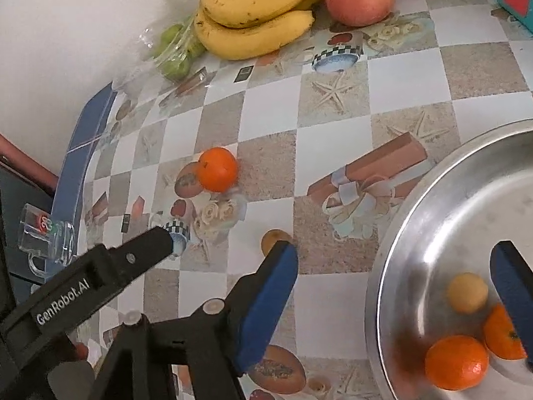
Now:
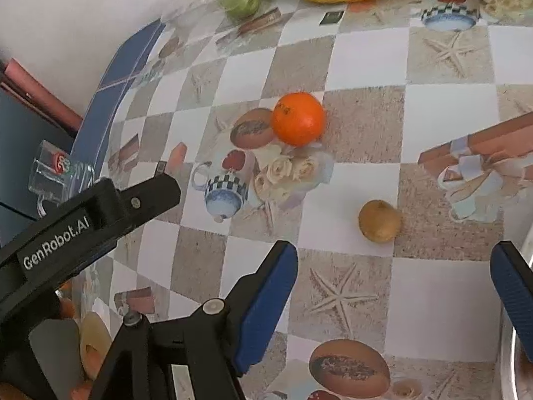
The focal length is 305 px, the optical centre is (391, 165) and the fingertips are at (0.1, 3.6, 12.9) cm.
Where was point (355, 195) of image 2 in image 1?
[263, 227]
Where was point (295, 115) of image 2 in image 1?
[212, 168]
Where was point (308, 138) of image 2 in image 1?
[226, 185]
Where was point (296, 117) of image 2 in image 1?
[213, 170]
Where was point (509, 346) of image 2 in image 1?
[377, 345]
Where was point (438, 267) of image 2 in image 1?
[328, 280]
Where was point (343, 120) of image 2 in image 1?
[252, 166]
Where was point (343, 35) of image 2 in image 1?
[250, 90]
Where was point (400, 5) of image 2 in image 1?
[297, 53]
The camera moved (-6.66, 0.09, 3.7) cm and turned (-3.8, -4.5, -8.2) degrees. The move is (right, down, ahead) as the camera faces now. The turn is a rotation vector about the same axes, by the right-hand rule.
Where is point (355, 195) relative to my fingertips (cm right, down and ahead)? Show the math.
Same point in image 1: (263, 227)
Lens distortion: too large to triangulate
Estimated depth ≈ 20.1 cm
Right of the camera = (x − centre x) × depth / focal length = (355 − 391) × 20.1 / 305 = -2.4 cm
Down from the camera = (y − centre y) × depth / focal length = (195 − 165) × 20.1 / 305 = 2.0 cm
From the fingertips = (right, down, depth) − fingertips = (-2.4, 2.0, 20.1) − (0.1, 3.6, 12.9) = (-2.5, -1.6, 7.2) cm
Would closing now pinch that exact spot? no
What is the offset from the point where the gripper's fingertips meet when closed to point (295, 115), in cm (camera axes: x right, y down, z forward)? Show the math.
Same point in image 1: (212, 168)
Lens distortion: too large to triangulate
Estimated depth ≈ 20.0 cm
Right of the camera ≈ -6.6 cm
Down from the camera ≈ -3.4 cm
From the fingertips = (right, down, depth) − fingertips = (-6.6, -3.4, 20.0) − (0.1, 3.6, 12.9) = (-6.7, -7.0, 7.1) cm
Would closing now pinch that exact spot? no
